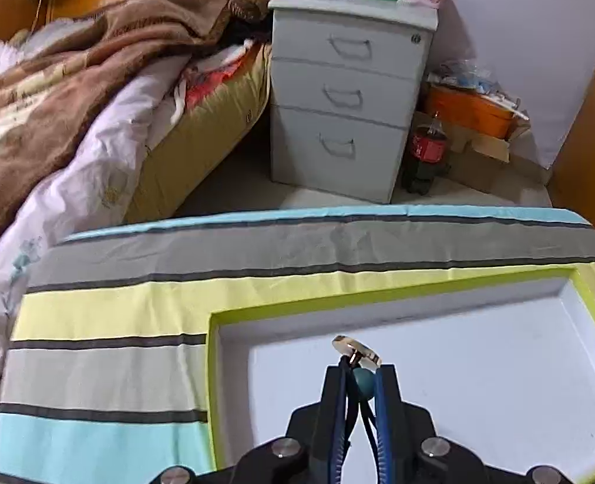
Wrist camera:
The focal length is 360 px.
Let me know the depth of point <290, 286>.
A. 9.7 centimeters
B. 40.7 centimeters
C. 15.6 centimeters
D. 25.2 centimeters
D
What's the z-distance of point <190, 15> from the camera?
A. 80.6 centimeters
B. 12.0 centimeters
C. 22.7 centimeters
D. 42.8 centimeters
A
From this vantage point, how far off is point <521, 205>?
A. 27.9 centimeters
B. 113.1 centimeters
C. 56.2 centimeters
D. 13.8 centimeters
B
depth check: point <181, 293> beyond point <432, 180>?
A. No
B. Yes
A
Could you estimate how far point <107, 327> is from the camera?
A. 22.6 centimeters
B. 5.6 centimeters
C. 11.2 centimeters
A
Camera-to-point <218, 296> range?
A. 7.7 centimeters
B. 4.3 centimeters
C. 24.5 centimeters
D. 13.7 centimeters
C
